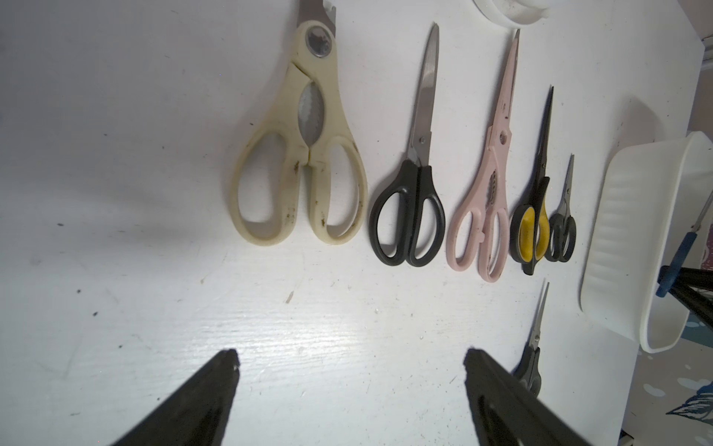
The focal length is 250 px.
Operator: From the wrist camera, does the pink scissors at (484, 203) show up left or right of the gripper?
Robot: Right.
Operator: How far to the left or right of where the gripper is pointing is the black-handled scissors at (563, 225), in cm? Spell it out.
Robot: Right twenty-four centimetres.
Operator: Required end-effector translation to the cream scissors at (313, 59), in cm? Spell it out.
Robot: Left two centimetres, then up ten centimetres, then forward ten centimetres.
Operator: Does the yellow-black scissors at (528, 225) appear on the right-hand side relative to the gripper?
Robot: Yes.
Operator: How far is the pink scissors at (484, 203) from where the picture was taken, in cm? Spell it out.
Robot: Twenty-two centimetres.
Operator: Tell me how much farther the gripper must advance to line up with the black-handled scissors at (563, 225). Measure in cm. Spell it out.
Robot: Nineteen centimetres.
